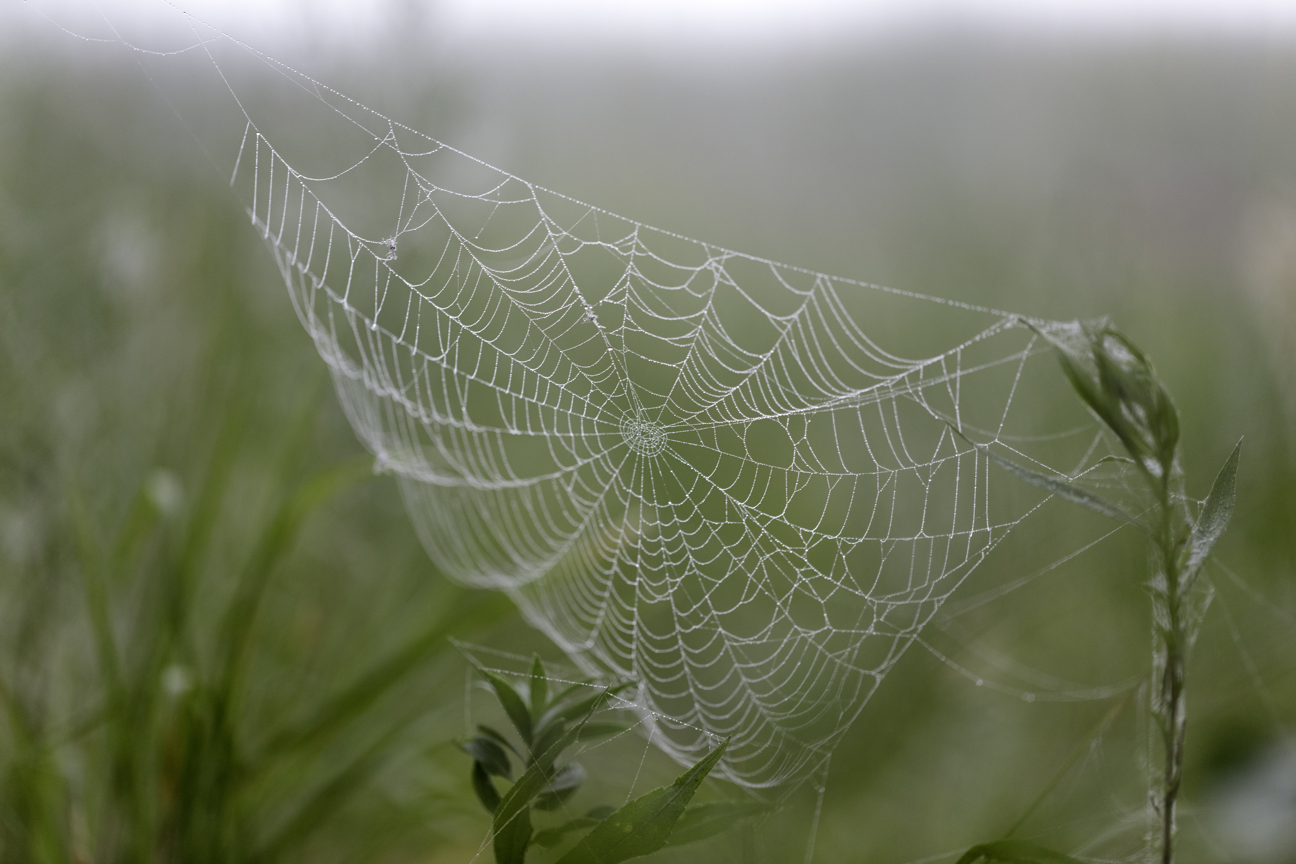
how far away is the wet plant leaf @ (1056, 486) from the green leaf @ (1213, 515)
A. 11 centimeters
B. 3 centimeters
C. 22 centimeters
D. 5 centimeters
D

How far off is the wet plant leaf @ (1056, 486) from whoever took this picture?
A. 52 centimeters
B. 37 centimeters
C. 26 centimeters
C

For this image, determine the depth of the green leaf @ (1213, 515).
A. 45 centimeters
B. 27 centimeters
B

